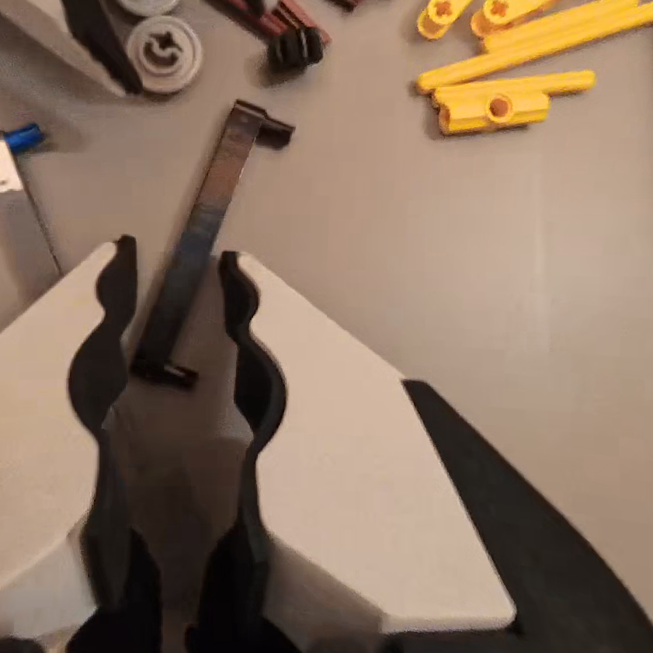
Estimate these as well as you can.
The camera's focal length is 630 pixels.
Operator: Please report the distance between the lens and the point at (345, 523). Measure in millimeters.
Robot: Roughly 75 millimeters.
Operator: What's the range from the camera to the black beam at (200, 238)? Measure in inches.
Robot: Roughly 5.8 inches.
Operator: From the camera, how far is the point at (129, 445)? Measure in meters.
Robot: Roughly 0.146 meters.
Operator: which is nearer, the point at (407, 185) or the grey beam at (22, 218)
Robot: The grey beam at (22, 218).
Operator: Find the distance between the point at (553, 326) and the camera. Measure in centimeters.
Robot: Roughly 17.3 centimeters.
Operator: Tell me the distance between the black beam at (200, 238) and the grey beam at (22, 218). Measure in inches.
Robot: Roughly 1.7 inches.
